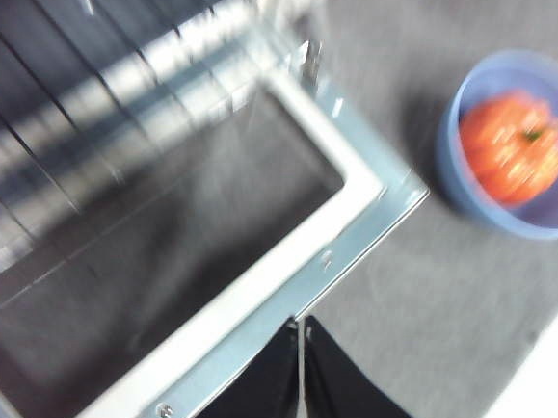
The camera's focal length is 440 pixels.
how much left or right till im lined up with the bowl @ (x=459, y=176)
=> 11.0 centimeters right
find the forward offset of the bowl @ (x=459, y=176) from the fingertips along the approach axis
=> 18.6 centimeters
